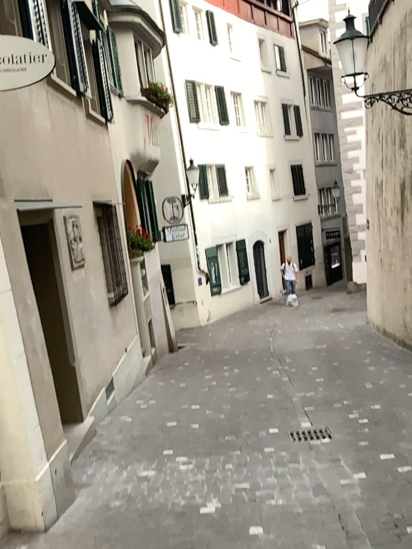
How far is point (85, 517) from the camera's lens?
4.51m

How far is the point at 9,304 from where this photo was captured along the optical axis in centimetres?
440

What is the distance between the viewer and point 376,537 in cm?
385

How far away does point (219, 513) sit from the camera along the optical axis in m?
4.42

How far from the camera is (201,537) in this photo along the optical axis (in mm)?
4042

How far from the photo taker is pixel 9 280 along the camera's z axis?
4.45 metres

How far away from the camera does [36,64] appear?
4.13 meters
